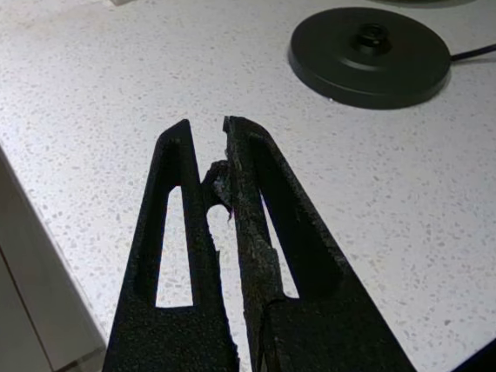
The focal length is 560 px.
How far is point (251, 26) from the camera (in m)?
0.577
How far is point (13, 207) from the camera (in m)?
0.761
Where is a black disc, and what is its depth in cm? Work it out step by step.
Position in the image: (370, 57)
Edges: (290, 43), (448, 72)
Size in pixels = √((448 − 290)² + (72 − 43)²) = 161 px
Actual size ≈ 14.1 cm
Distance from the camera = focal length × actual size / size in pixels = 560 × 14.1 / 161 = 49.0 cm
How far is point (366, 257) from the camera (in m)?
0.373
